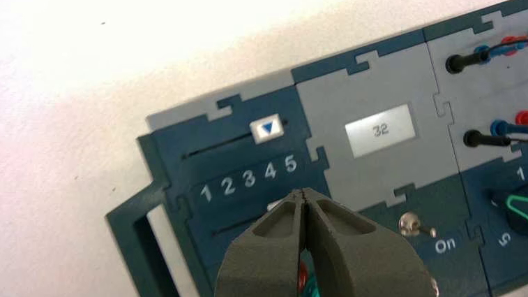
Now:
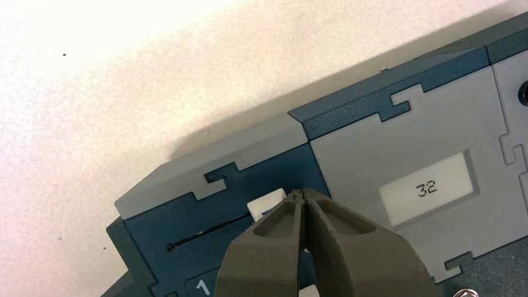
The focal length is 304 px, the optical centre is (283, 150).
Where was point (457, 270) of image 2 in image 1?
[403, 198]
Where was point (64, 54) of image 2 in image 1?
[102, 23]
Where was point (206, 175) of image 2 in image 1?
[217, 102]
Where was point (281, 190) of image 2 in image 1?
[275, 116]
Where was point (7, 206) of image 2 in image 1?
[34, 145]
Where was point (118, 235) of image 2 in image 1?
[145, 144]
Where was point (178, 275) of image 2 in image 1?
[188, 181]
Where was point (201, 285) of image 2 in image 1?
[205, 191]
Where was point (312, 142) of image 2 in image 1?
[297, 85]
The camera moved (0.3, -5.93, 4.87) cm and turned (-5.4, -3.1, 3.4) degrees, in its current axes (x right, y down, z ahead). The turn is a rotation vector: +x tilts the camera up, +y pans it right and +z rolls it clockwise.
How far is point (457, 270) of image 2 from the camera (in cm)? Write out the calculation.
Same point in image 1: (403, 198)
Lens distortion: small
Without the rotation = (403, 198) rotated by (5.4, 3.1, -3.4) degrees = (423, 162)
Disparity in y = 162 - 270 = -108 px
Pixels from centre = 162 - 150 = 12 px
Depth = (focal length * move down - pixels from centre * move ahead) / disparity = (304 * (-5.93) - 12 * 4.87) / (-108) = (-1802.72 - 58.44) / (-108) = -1861.16 / (-108) = 17.2 cm
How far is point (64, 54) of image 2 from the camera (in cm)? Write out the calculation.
Same point in image 1: (102, 23)
Lens distortion: small
Without the rotation = (102, 23) rotated by (5.4, 3.1, -3.4) degrees = (108, 3)
Disparity in y = 3 - 54 = -51 px
Pixels from centre = 3 - 150 = -147 px
Depth = (focal length * move down - pixels from centre * move ahead) / disparity = (304 * (-5.93) - (-147) * 4.87) / (-51) = (-1802.72 - (-715.89)) / (-51) = -1086.83 / (-51) = 21.3 cm
